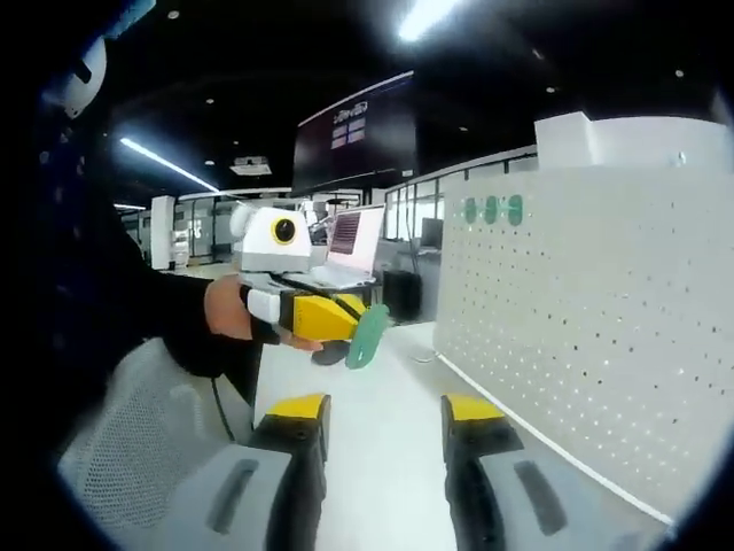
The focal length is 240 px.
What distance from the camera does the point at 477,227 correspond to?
1.266 feet

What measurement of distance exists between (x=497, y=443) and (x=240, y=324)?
0.256 m

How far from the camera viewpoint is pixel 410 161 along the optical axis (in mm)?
563

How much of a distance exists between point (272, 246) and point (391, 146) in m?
0.522

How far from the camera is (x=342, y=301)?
16.9cm

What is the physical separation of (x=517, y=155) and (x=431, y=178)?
2161 mm

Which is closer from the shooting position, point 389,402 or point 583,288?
point 583,288

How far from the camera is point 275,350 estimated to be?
0.515 metres

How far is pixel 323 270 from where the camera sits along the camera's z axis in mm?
909

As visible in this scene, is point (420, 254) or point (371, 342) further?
point (420, 254)

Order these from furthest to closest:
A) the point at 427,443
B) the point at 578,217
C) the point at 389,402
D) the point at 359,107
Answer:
the point at 359,107 → the point at 389,402 → the point at 427,443 → the point at 578,217

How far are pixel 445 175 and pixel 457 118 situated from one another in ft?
6.384

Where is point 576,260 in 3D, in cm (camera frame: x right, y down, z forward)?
(23.0, -2.6, 21.9)

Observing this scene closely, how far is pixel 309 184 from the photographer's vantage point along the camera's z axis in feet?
2.754

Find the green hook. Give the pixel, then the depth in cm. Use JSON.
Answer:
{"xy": [367, 335], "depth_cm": 13.8}

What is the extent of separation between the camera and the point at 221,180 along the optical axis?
4.322 meters

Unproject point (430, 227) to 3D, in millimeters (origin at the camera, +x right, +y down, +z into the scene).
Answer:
(596, -666, 2886)

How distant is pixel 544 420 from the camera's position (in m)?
0.247
